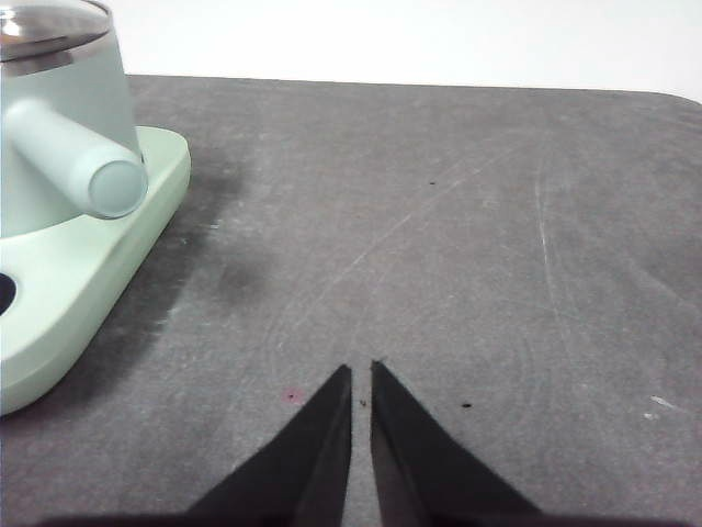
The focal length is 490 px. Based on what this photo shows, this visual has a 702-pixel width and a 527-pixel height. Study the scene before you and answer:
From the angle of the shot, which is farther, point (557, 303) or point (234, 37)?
point (234, 37)

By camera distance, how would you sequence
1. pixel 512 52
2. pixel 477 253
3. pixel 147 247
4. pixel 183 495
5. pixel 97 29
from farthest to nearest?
pixel 512 52, pixel 477 253, pixel 147 247, pixel 97 29, pixel 183 495

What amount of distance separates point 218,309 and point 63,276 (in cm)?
8.9

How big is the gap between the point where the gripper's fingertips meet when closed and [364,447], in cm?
12.3

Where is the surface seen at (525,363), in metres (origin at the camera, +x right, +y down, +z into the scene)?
(0.093, 0.057, 0.277)

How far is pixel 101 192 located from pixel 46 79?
0.09 m

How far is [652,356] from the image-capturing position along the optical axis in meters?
0.28

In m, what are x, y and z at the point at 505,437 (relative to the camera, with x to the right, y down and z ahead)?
(0.070, 0.085, 0.239)

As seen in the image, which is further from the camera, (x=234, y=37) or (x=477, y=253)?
(x=234, y=37)

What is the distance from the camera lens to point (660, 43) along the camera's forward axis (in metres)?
0.63

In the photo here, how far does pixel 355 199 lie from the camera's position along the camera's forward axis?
16.61 inches

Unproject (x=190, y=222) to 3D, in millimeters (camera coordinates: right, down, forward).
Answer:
(-131, -30, 382)

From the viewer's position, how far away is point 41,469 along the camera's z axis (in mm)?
217

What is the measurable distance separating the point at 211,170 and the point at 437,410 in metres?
0.31

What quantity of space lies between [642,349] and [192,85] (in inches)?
23.51

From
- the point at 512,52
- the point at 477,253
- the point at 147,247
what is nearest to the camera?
the point at 147,247

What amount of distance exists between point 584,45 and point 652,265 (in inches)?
15.95

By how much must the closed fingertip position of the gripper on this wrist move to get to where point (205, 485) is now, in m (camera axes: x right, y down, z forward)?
(-0.067, 0.067, 0.091)

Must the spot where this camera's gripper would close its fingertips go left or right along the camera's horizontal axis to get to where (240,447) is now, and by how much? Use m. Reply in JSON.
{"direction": "left", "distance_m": 0.056}

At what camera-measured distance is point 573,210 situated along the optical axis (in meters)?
0.42

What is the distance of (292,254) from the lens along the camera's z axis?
353mm

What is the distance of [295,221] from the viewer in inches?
15.32

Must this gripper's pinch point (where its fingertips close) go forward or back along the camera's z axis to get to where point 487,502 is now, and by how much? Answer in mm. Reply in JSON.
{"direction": "back", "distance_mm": 55}

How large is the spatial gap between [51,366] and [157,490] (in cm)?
7.2

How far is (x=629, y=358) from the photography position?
283mm

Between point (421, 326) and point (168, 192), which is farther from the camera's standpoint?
point (168, 192)

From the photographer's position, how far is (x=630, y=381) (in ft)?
0.88
